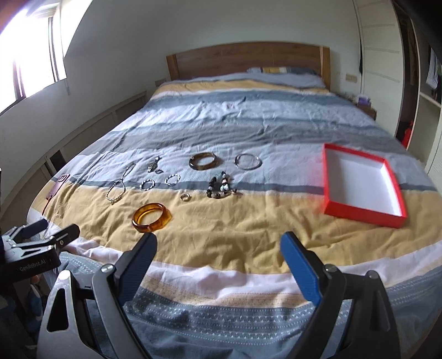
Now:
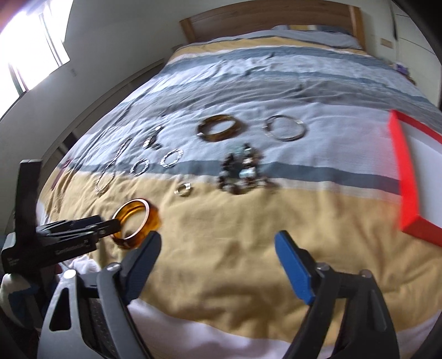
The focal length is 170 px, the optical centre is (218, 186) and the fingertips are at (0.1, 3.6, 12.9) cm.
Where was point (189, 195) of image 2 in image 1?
[189, 200]
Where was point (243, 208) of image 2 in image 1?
[223, 204]
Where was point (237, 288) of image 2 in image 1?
[224, 239]
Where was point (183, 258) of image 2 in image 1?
[192, 229]
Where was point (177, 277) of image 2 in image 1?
[189, 240]
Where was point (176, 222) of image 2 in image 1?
[184, 214]
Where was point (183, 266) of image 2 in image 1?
[193, 233]
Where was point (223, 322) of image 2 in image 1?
[218, 262]
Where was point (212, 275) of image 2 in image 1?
[210, 233]
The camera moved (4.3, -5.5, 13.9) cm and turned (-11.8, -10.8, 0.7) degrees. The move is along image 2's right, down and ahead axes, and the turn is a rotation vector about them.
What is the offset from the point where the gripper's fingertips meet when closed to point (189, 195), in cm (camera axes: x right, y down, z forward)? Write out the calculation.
In image 1: (189, 200)
Lens distortion: small
Without the rotation = (189, 200) rotated by (11.8, 10.8, -0.7) degrees = (221, 165)
Shift in x = 221 - 189 = 32 px
Pixels from centre = 221 - 218 = 3 px
Depth = (focal length · move right - pixels from centre · move ahead) / shift = (170 · 4.3 - 3 · 13.9) / 32 = (731 - 41.7) / 32 = 689.3 / 32 = 21.5 cm
Right of the camera = (x - centre x) · depth / focal length = (189 - 218) · 21.5 / 170 = -3.7 cm
Down from the camera = (y - centre y) · depth / focal length = (195 - 186) · 21.5 / 170 = 1.1 cm
Offset = (right, down, depth) - fingertips = (-3.7, 1.1, 21.5) - (0.1, 3.6, 12.9) = (-3.8, -2.5, 8.6) cm
Between the fingers? no
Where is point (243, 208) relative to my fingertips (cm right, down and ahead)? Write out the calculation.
In image 1: (223, 204)
Lens distortion: small
Without the rotation = (223, 204) rotated by (11.8, 10.8, -0.7) degrees = (256, 169)
Shift in y = 169 - 208 = -39 px
Pixels from centre = 169 - 186 = -17 px
Depth = (focal length · move down - pixels from centre · move ahead) / shift = (170 · (-5.5) - (-17) · 13.9) / (-39) = (-935 - (-236.3)) / (-39) = -698.7 / (-39) = 17.9 cm
Right of the camera = (x - centre x) · depth / focal length = (243 - 218) · 17.9 / 170 = 2.6 cm
Down from the camera = (y - centre y) · depth / focal length = (208 - 186) · 17.9 / 170 = 2.3 cm
Offset = (right, down, depth) - fingertips = (2.6, 2.3, 17.9) - (0.1, 3.6, 12.9) = (2.5, -1.3, 5.0) cm
Between the fingers? no
